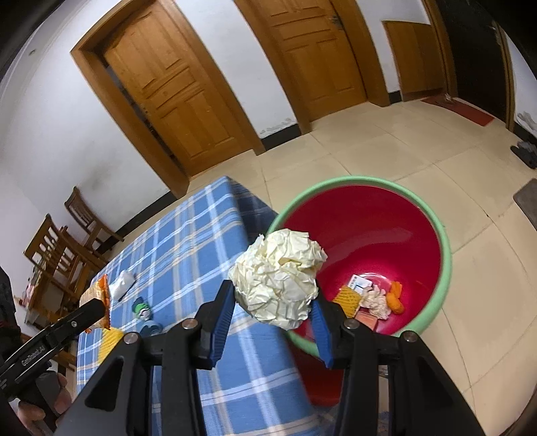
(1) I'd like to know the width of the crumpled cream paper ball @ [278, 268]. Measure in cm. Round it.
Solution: 5
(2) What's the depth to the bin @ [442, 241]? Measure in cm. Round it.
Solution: 16
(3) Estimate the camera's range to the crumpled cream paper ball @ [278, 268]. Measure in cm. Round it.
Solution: 10
